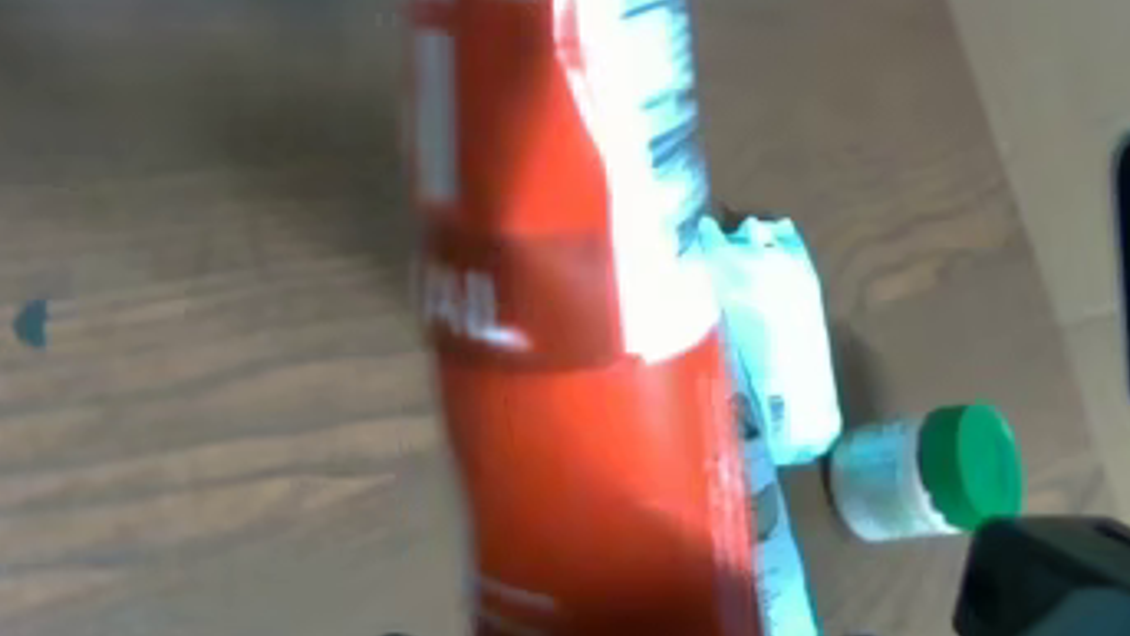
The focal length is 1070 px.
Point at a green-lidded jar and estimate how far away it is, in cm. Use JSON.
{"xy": [924, 476], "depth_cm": 55.5}
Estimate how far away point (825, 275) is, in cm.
65.4
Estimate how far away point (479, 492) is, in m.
0.072
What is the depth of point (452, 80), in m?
0.068
